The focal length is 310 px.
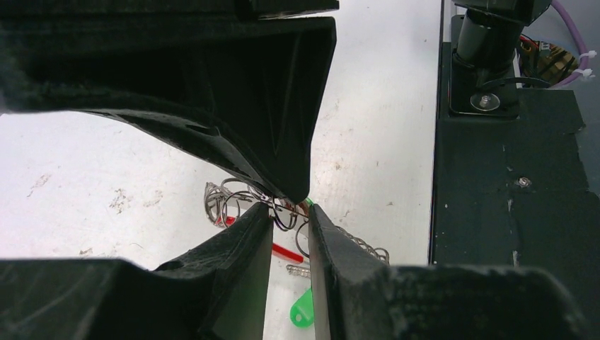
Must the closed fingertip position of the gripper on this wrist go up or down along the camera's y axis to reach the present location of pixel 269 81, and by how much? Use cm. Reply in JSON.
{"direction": "up", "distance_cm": 4.8}

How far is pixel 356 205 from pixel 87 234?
0.307m

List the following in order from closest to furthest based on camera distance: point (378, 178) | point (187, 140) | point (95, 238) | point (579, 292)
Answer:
point (187, 140) → point (579, 292) → point (378, 178) → point (95, 238)

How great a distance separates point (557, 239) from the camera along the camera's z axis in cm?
25.7

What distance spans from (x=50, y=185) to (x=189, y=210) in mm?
221

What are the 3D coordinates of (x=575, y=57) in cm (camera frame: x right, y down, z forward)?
(33.8, -14.1, 36.9)

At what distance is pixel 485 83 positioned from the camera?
1.128 ft

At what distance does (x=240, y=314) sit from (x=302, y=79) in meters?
0.083

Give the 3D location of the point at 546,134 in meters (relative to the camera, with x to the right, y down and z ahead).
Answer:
(0.258, -0.040, 0.314)

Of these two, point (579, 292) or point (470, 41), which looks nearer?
point (579, 292)

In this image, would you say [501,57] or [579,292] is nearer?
[579,292]

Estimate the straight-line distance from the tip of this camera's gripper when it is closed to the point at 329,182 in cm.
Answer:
18.5

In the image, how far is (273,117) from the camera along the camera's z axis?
0.359 feet

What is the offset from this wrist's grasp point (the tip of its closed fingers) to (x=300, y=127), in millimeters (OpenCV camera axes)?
(6, -36, -24)

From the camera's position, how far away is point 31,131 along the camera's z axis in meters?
0.485

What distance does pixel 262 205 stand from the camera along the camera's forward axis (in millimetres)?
137

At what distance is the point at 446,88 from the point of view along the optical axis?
377 millimetres

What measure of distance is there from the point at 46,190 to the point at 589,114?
2.147ft

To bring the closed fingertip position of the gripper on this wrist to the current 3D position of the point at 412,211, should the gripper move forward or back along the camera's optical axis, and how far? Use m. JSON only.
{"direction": "forward", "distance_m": 0.145}

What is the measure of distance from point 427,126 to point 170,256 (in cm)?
31.5

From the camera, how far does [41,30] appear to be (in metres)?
0.041

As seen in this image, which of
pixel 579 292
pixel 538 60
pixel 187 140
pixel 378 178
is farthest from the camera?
pixel 538 60

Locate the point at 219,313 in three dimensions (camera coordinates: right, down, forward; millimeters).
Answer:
(-16, 28, 60)

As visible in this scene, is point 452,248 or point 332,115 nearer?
point 452,248

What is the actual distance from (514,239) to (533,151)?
10.4cm

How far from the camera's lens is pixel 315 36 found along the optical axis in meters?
0.109

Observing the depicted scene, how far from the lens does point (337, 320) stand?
55 mm
